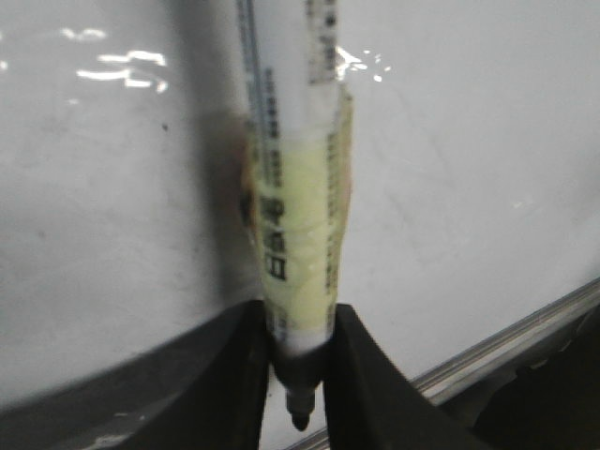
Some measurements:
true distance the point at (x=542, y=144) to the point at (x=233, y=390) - 6.2 inches
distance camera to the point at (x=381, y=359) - 3.4 inches
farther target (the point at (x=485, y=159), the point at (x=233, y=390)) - the point at (x=485, y=159)
